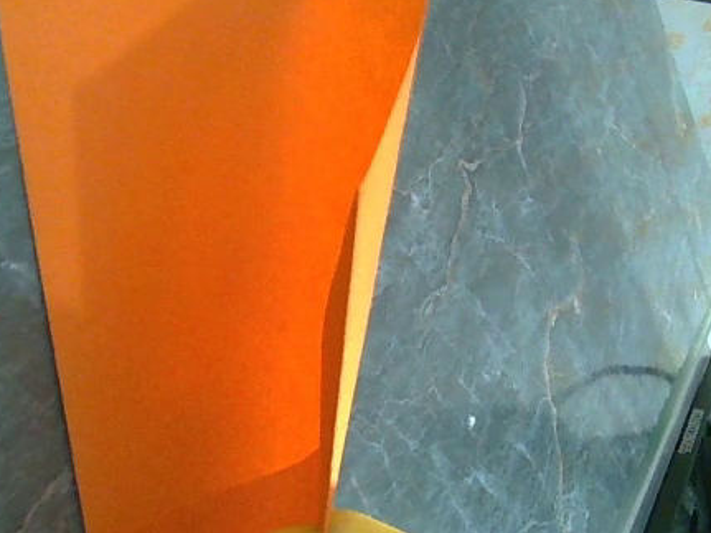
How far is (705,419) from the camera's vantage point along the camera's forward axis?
0.331 meters

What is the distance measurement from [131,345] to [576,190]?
229mm

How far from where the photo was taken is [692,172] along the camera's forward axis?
0.474m

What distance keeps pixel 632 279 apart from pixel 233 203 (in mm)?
247

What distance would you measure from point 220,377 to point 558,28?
0.884 feet

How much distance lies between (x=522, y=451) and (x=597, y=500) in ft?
0.183

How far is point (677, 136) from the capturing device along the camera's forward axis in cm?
46.3

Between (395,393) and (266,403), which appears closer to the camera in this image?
(266,403)

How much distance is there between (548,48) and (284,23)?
0.617 ft

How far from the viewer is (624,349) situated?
0.949ft

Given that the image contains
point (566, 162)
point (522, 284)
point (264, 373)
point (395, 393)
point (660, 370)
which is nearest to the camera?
point (264, 373)

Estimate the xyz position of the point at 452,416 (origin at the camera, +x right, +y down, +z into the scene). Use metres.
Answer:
(0.026, 0.041, 0.176)

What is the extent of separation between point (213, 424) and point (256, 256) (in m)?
0.035

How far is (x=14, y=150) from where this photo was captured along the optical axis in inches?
3.97

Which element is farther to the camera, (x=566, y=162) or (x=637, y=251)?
(x=637, y=251)

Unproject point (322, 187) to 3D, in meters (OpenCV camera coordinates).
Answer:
(-0.008, -0.018, 0.148)

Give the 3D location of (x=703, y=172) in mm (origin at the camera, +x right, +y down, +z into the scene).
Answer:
(261, -70, 503)

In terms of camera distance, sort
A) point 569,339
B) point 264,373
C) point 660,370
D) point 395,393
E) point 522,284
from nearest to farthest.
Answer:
point 264,373
point 395,393
point 522,284
point 569,339
point 660,370

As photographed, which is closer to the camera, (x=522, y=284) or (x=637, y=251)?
(x=522, y=284)

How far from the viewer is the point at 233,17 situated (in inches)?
5.53

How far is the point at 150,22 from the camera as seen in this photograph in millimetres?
125

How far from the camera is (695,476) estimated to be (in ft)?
0.967

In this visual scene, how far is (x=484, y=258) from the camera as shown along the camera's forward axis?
0.691ft
